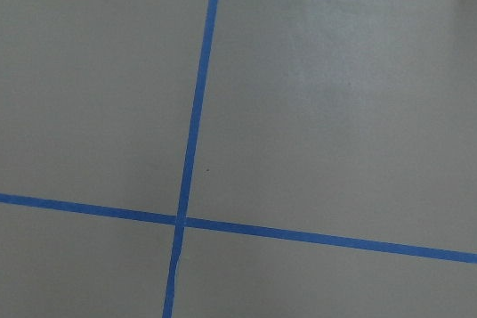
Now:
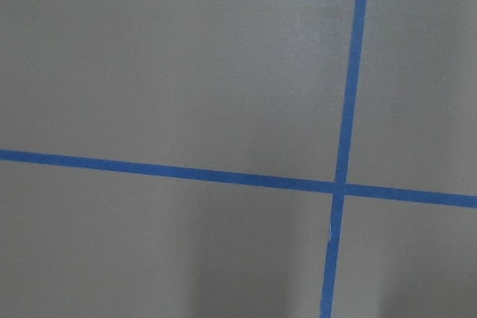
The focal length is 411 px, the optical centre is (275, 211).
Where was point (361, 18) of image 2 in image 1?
out of view
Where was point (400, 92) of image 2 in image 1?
out of view
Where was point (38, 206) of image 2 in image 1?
[288, 279]
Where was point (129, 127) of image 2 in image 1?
[376, 209]
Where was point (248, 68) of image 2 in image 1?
out of view
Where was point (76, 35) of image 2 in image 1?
[322, 120]
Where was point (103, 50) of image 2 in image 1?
[350, 136]
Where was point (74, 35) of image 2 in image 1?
[320, 120]
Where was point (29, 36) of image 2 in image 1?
[275, 118]
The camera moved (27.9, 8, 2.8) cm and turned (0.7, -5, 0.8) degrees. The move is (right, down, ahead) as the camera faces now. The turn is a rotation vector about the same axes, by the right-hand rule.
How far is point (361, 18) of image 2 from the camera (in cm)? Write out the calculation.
Same point in image 1: out of view, so can't triangulate
Depth by eye: about 36.5 cm
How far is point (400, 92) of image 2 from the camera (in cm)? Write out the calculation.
Same point in image 1: out of view, so can't triangulate
Depth by eye: about 35.8 cm
